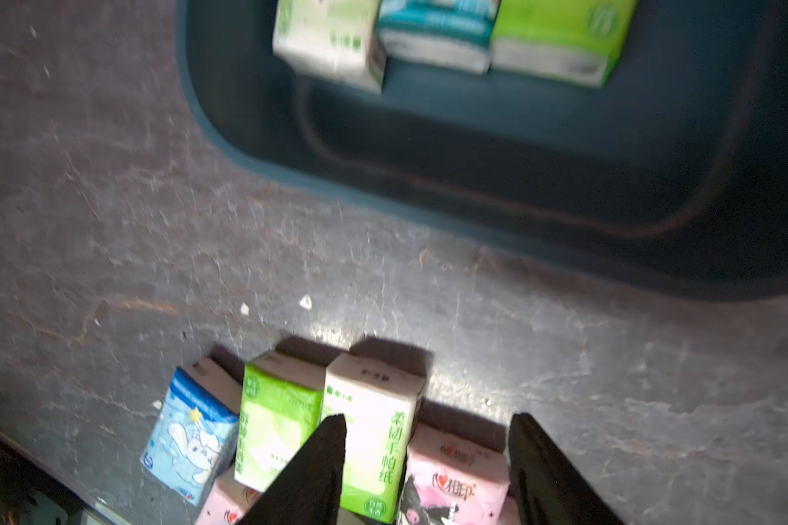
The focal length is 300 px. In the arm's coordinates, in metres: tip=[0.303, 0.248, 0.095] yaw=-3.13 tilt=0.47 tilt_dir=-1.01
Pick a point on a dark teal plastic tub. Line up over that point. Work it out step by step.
Dark teal plastic tub: pixel (674, 181)
Spot straight below the gripper: (461, 346)
Error right in the picture ~ 0.098 m
Error up in the picture ~ 0.084 m
Picture right, in the arm's axes = (cos(yaw), sin(yaw)) = (cos(-3.13), sin(-3.13)) = (-1.000, -0.012)
Picture up, in the arm's axes = (-sin(yaw), cos(yaw)) = (0.012, -1.000)
Move = error right * picture right + error up * picture up = 0.098 * (-1.000, -0.012) + 0.084 * (0.012, -1.000) = (-0.097, -0.085) m
Target = tip + move = (0.303, 0.248) + (-0.097, -0.085) = (0.206, 0.163) m
Distance to move = sqrt((-0.097)**2 + (-0.085)**2) = 0.129 m
Lined up before the move (within 0.02 m)? 0.129 >= 0.02, so no
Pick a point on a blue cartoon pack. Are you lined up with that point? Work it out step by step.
Blue cartoon pack: pixel (189, 451)
Spot straight below the gripper: (461, 346)
Error right in the picture ~ -0.170 m
Error up in the picture ~ -0.070 m
Picture right, in the arm's axes = (cos(yaw), sin(yaw)) = (cos(-3.13), sin(-3.13)) = (-1.000, -0.012)
Picture up, in the arm's axes = (-sin(yaw), cos(yaw)) = (0.012, -1.000)
Move = error right * picture right + error up * picture up = -0.170 * (-1.000, -0.012) + (-0.070) * (0.012, -1.000) = (0.169, 0.072) m
Target = tip + move = (0.303, 0.248) + (0.169, 0.072) = (0.472, 0.320) m
Distance to move = sqrt(0.169**2 + 0.072**2) = 0.184 m
Lined up (within 0.02 m)? 0.184 >= 0.02, so no
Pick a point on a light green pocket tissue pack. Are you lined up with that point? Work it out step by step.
Light green pocket tissue pack: pixel (284, 382)
Spot straight below the gripper: (461, 346)
Error right in the picture ~ -0.098 m
Error up in the picture ~ -0.020 m
Picture right, in the arm's axes = (cos(yaw), sin(yaw)) = (cos(-3.13), sin(-3.13)) = (-1.000, -0.012)
Picture up, in the arm's axes = (-sin(yaw), cos(yaw)) = (0.012, -1.000)
Move = error right * picture right + error up * picture up = -0.098 * (-1.000, -0.012) + (-0.020) * (0.012, -1.000) = (0.098, 0.021) m
Target = tip + move = (0.303, 0.248) + (0.098, 0.021) = (0.401, 0.269) m
Distance to move = sqrt(0.098**2 + 0.021**2) = 0.100 m
Lined up (within 0.02 m)? 0.100 >= 0.02, so no
